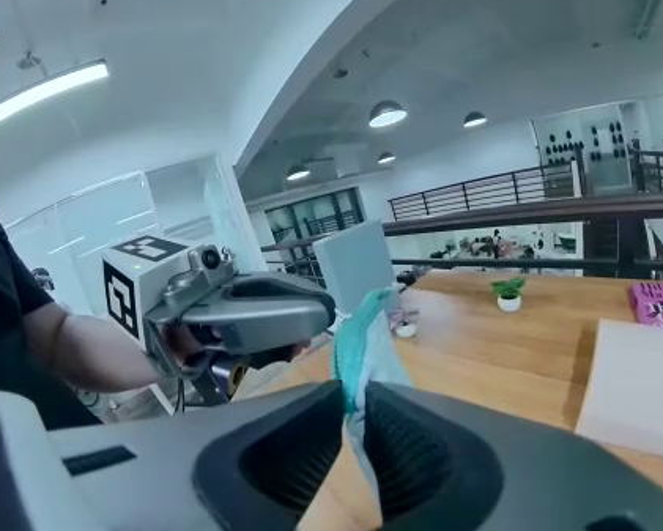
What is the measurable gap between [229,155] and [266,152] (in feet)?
8.827

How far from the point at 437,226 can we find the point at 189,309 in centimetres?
106.7

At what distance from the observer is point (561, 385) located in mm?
289

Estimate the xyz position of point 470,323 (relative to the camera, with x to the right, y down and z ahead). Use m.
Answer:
(0.375, 0.162, 0.574)

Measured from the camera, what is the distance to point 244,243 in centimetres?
304.0

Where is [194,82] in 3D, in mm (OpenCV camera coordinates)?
(-1576, -2010, 2112)

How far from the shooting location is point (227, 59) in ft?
6.200

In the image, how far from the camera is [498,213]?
77.9 cm

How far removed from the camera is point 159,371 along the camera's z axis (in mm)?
165

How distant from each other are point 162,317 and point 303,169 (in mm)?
5565

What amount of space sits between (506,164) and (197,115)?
636.5cm

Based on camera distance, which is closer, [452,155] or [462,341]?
[462,341]

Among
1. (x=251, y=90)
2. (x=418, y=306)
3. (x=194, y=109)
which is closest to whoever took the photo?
(x=418, y=306)

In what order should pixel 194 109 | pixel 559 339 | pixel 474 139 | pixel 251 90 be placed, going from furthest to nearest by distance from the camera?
pixel 474 139 → pixel 194 109 → pixel 251 90 → pixel 559 339

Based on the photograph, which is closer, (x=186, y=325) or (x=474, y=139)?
(x=186, y=325)

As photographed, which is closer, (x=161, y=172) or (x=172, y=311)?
(x=172, y=311)

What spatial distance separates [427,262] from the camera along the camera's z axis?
1170mm

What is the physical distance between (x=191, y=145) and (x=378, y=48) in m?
2.874

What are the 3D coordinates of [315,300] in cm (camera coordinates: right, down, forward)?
(-1.1, 2.4, 16.1)

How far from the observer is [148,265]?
0.519ft

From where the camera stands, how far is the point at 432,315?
685 mm

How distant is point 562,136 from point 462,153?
2.750 m

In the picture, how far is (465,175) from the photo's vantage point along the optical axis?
216.58 inches
